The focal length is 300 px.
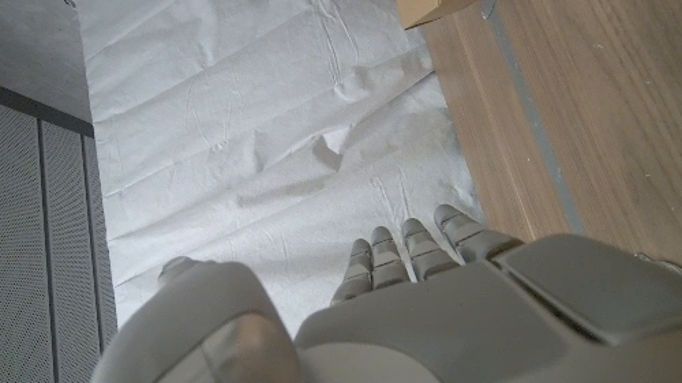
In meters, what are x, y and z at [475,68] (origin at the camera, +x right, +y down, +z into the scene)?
(0.174, -0.148, 0.438)

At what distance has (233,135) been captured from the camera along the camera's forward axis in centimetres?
70.7

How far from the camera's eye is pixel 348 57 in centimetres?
68.3

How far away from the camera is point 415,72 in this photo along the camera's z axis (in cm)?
64.7

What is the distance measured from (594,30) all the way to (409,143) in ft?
1.326

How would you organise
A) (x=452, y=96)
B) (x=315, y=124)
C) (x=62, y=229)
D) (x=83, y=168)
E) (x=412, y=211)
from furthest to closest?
(x=83, y=168), (x=62, y=229), (x=315, y=124), (x=412, y=211), (x=452, y=96)

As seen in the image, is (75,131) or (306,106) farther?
(75,131)

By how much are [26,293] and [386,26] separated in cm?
150.2

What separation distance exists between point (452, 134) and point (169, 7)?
782mm

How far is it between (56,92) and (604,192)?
1.848m

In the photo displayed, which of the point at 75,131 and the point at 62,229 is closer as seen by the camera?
the point at 62,229

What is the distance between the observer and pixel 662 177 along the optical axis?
0.201 m

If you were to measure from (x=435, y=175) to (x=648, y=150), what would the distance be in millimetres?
412

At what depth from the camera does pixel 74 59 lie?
1167mm

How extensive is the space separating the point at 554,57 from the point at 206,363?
1.043ft

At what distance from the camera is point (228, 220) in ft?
2.066

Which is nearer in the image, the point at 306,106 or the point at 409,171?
the point at 409,171

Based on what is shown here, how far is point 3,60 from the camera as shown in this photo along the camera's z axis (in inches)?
41.83

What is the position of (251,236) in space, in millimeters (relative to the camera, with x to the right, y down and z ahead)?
(-199, 92, 643)

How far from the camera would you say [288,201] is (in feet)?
2.048

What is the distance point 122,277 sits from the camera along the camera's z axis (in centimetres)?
67.7

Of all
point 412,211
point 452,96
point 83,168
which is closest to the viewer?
point 452,96

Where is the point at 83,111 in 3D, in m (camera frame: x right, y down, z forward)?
(-1.306, -0.376, 1.426)
